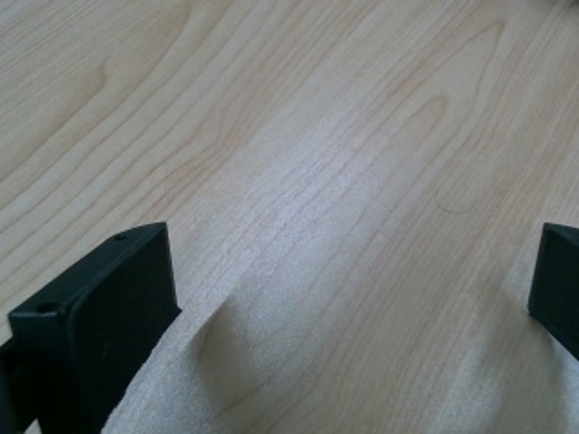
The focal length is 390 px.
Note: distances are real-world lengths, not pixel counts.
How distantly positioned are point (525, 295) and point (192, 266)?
0.298 feet

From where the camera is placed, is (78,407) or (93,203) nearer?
(78,407)

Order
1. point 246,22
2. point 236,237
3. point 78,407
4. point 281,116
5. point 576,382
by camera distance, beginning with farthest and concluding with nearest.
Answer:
point 246,22 > point 281,116 > point 236,237 > point 576,382 > point 78,407

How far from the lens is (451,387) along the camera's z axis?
0.089 m

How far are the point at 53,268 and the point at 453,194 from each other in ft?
0.403

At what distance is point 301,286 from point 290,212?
0.080 feet

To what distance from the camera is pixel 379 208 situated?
11.7 centimetres

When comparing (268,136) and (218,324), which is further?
(268,136)

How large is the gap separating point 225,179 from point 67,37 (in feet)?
0.399

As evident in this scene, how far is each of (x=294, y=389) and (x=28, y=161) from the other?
0.126 m

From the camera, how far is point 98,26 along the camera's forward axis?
7.39 inches

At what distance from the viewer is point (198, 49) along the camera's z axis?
168 mm

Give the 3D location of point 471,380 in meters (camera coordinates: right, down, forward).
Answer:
(0.043, 0.038, 0.089)

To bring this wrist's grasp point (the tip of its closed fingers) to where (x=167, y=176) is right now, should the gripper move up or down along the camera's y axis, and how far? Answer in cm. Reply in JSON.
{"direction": "up", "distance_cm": 2.1}

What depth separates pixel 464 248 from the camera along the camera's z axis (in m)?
0.106

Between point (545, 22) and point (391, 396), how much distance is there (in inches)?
5.99

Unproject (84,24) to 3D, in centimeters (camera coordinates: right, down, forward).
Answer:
(-9.7, -9.1, 19.0)

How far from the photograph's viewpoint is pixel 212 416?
0.311 feet

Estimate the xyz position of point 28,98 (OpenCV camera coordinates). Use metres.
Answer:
(-0.107, -0.049, 0.167)

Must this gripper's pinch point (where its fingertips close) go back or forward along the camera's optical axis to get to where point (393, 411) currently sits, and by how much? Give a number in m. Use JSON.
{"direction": "back", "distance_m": 0.024}

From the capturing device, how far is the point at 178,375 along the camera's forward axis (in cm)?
10.1

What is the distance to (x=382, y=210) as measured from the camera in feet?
0.382

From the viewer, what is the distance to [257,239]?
4.64 inches

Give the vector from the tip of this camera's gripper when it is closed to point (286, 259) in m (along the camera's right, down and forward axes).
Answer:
(-0.017, 0.005, 0.000)

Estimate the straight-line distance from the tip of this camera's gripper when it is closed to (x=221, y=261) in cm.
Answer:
3.6

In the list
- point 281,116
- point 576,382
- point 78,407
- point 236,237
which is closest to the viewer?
point 78,407

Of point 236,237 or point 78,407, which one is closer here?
point 78,407
